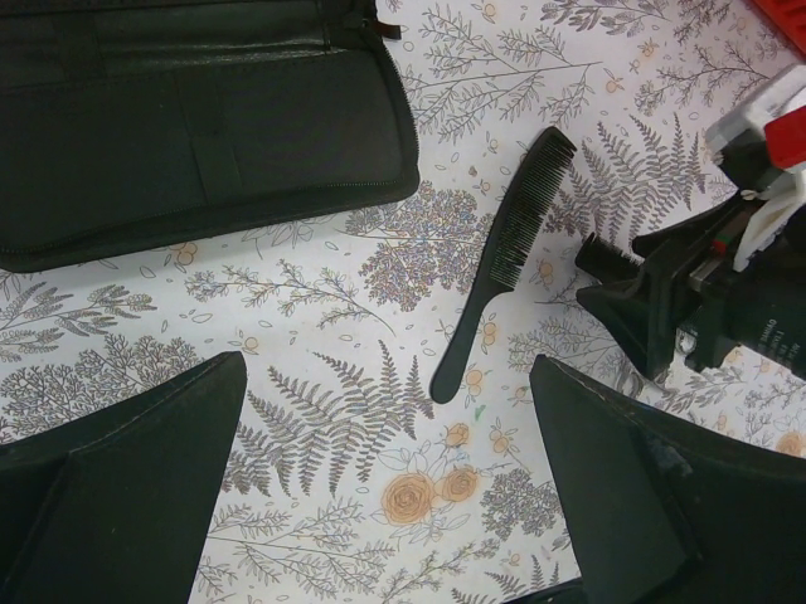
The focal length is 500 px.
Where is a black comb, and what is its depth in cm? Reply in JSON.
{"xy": [530, 195], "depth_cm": 34.3}
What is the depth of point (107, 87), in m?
0.244
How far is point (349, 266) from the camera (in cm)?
31.1
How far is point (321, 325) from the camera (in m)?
0.311
